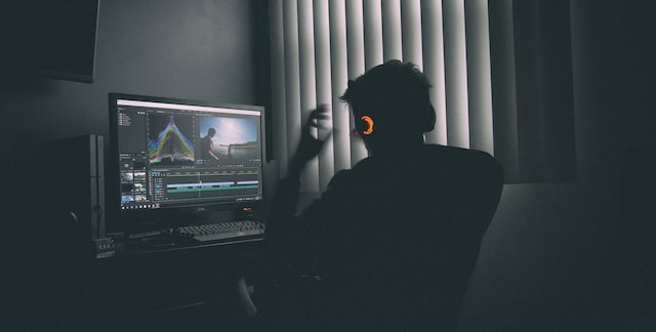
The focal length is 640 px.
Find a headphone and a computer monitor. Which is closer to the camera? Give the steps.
Headphone: at (375, 123), depth ≈ 137.9 cm
Computer monitor: at (181, 161), depth ≈ 207.9 cm
Comparison: 137.9 < 207.9
Answer: headphone
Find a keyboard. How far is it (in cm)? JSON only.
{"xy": [221, 231], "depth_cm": 195.3}
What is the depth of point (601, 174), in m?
1.85
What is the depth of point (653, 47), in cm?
172.9
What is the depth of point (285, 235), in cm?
132.9
